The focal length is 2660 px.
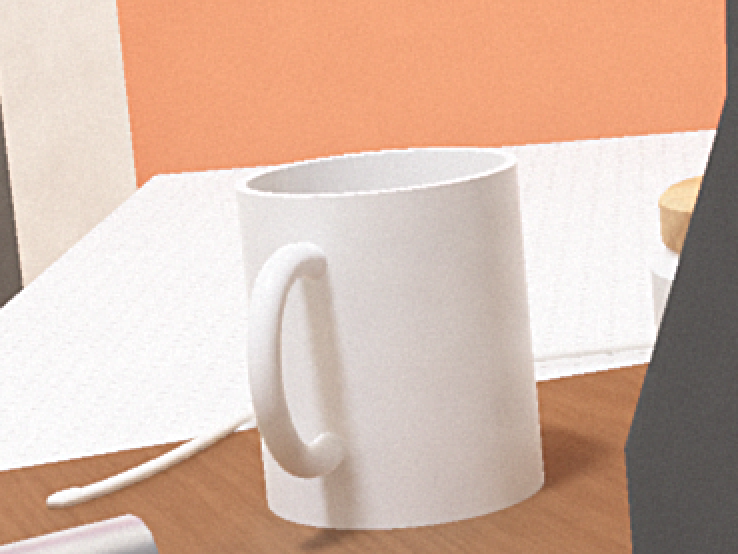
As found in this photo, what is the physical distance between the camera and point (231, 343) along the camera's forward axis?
42.41 inches

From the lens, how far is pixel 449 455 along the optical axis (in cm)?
77.7

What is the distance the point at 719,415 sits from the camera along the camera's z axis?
0.28 m

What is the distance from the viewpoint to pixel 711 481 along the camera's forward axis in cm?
27.9

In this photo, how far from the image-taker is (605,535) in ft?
2.47
